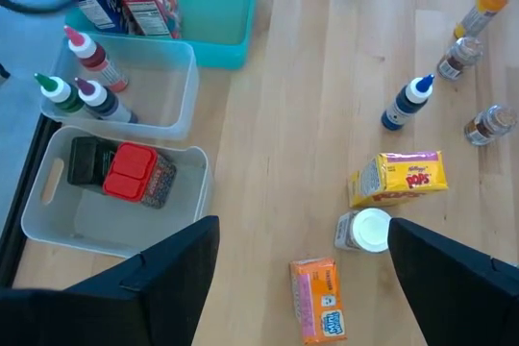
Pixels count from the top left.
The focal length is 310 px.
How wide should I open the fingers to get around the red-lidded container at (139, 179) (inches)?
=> 3.3 in
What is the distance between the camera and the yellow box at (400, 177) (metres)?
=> 0.312 m
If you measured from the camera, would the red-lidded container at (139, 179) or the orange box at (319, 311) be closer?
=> the orange box
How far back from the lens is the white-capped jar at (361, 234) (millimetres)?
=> 317 mm
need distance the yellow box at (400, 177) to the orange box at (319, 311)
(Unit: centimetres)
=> 15.2 cm
